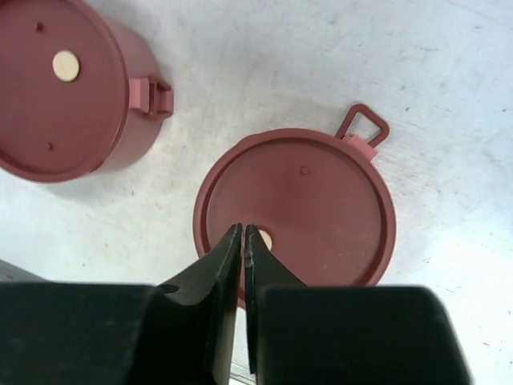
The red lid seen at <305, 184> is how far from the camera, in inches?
8.9

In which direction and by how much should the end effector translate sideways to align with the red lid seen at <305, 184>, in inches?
right 1.6

